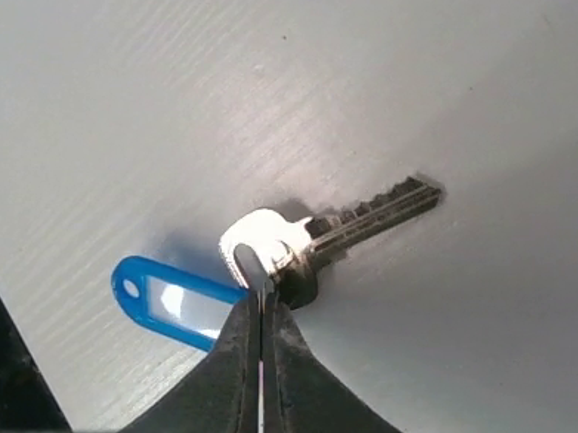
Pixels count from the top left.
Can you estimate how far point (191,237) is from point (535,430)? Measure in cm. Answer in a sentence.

They're about 9.4 centimeters apart.

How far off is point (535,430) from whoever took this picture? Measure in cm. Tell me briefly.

Close to 13.0 centimeters.

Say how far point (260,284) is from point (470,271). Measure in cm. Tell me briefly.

Just about 4.9 centimeters.

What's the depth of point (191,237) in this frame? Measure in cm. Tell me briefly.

Somewhere near 16.8 centimeters.

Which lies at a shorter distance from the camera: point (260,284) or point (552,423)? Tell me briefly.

Closer: point (552,423)

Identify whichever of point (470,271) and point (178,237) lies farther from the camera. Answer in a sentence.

That would be point (178,237).

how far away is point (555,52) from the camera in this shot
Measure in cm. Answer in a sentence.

I'd say 11.8 centimeters.

